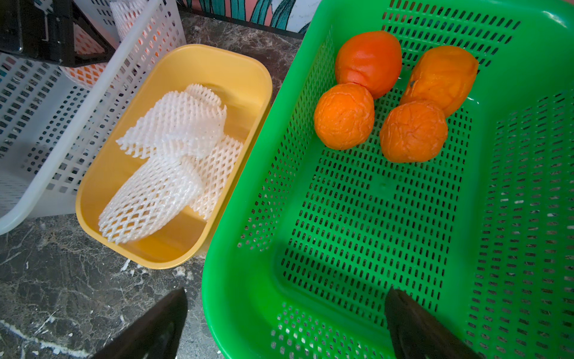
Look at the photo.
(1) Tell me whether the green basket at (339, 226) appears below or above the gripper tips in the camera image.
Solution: above
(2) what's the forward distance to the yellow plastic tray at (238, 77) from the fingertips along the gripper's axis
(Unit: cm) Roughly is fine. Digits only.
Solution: 23
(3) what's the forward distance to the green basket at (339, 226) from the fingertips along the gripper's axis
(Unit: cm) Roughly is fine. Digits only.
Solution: 13
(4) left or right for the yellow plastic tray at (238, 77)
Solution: left
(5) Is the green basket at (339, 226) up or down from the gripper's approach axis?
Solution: down
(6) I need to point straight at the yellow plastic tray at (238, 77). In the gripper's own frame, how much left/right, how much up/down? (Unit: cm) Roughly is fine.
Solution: left by 6, up by 9
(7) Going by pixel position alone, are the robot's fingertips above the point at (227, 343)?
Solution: yes
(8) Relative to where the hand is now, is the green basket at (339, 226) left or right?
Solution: right
